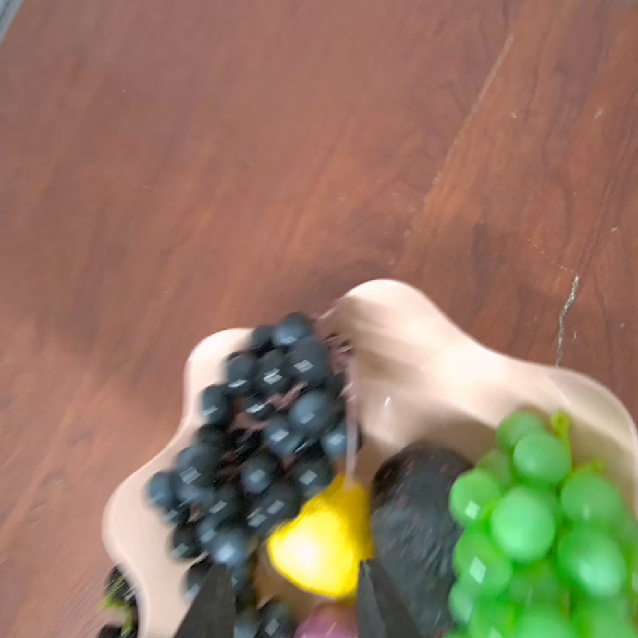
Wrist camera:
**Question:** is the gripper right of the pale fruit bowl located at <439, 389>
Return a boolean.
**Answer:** false

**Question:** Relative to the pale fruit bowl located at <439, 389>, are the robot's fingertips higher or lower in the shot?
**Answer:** lower

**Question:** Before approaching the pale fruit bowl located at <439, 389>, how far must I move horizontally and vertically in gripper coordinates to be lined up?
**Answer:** right 0.073 m, down 0.032 m

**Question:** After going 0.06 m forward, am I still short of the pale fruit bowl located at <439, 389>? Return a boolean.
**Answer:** true

